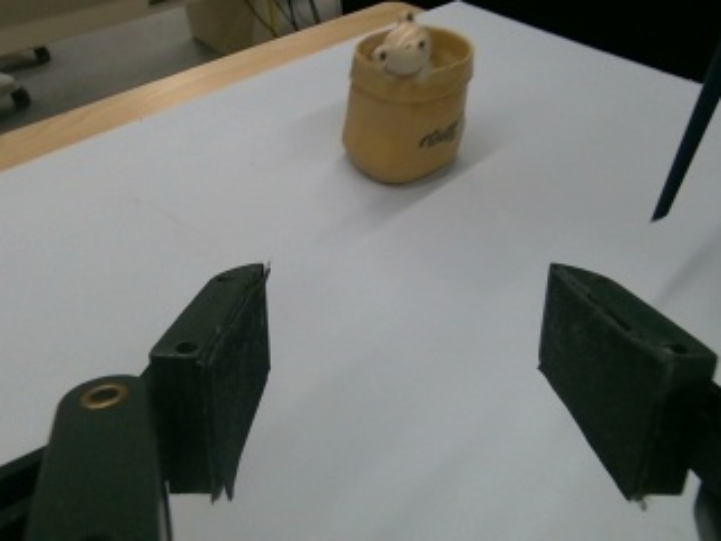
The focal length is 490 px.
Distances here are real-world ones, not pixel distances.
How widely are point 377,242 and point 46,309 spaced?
18.9 centimetres

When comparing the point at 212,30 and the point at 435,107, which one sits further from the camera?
the point at 212,30

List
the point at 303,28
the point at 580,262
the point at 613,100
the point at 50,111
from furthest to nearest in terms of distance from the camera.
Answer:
the point at 303,28 → the point at 50,111 → the point at 613,100 → the point at 580,262

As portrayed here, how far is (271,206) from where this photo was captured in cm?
32.2

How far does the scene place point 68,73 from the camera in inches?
69.90

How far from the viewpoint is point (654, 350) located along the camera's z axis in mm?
70

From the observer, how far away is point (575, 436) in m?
0.216

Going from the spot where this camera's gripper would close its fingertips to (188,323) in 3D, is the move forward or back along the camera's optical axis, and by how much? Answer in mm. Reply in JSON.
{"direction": "back", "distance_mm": 36}

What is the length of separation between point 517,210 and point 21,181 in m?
0.342

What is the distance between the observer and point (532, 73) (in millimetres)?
453

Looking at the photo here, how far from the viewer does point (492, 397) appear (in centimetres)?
22.8

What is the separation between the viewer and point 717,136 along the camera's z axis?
1.252 feet

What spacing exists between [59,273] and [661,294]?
1.124 ft

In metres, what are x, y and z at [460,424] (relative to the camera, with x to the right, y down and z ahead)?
(0.045, 0.069, 0.220)

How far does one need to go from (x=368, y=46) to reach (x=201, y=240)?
165mm

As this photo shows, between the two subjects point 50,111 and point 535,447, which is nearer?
point 535,447

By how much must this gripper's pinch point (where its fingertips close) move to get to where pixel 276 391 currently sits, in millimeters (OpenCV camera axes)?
(-48, 49, 116)

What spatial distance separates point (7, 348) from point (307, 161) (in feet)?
0.710

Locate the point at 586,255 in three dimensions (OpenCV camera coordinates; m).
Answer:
(0.135, -0.009, 0.292)

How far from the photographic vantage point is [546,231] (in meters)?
0.307

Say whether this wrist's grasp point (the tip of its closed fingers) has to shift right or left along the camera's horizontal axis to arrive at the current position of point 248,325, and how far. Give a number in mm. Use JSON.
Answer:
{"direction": "left", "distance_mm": 28}

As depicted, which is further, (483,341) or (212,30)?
(212,30)

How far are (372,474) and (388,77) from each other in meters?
0.212

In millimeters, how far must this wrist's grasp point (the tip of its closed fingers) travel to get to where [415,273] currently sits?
170

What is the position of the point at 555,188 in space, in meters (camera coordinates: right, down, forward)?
(0.134, -0.056, 0.337)

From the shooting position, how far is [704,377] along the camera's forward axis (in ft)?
0.220

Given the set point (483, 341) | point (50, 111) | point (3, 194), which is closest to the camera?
point (483, 341)
